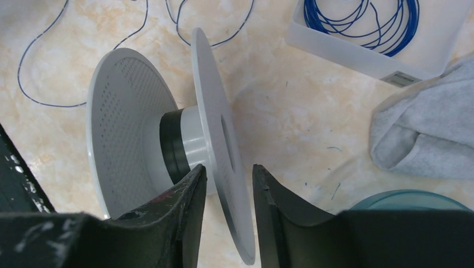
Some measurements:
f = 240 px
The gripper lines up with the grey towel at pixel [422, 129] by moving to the right.
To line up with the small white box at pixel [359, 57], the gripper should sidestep right.
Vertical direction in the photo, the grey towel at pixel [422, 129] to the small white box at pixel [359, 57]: up.
